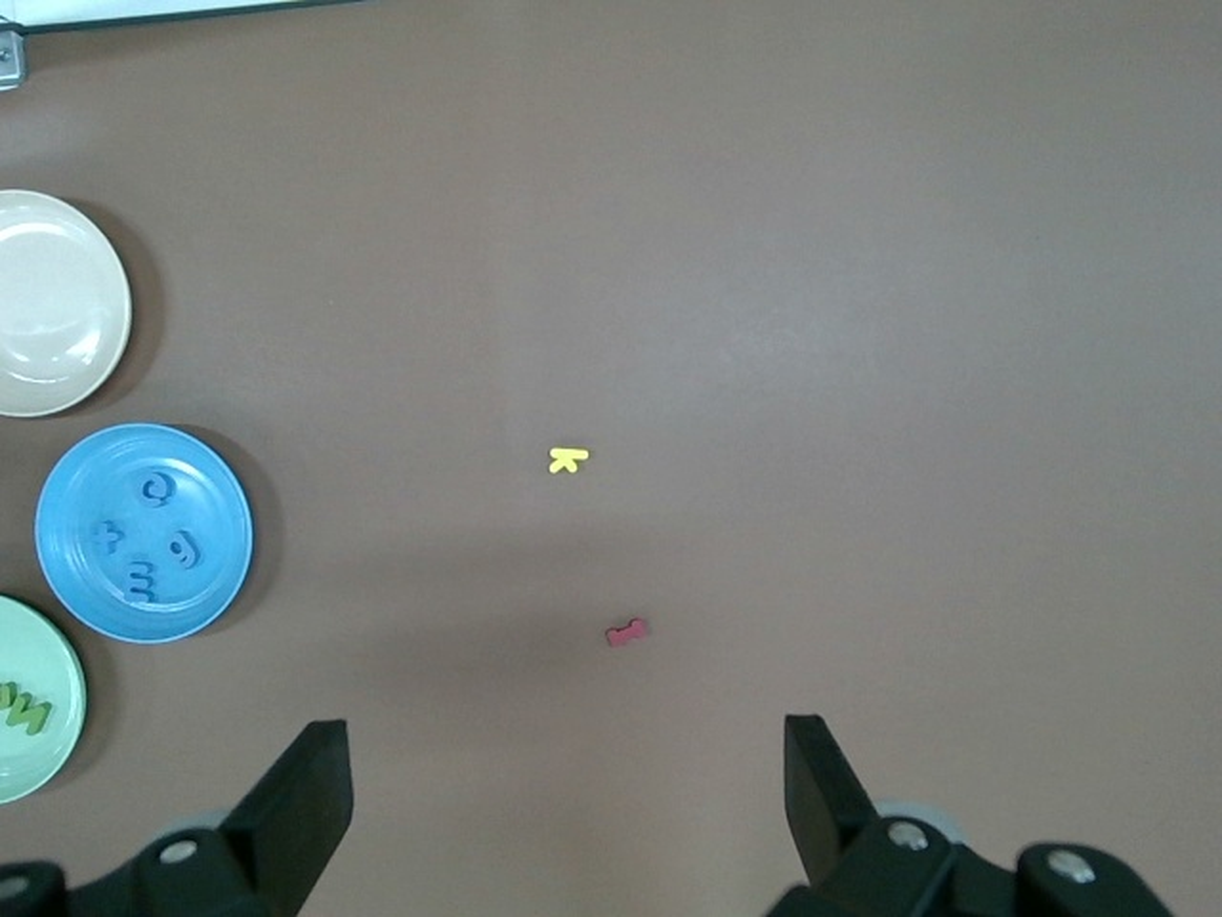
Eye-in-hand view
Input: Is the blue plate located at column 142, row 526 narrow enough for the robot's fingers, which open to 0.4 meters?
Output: Yep
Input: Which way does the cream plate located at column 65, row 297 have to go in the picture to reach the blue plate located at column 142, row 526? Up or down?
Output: Down
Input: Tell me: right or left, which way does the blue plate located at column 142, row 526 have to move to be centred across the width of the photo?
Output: Right
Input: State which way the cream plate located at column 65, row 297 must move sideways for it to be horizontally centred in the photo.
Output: Right
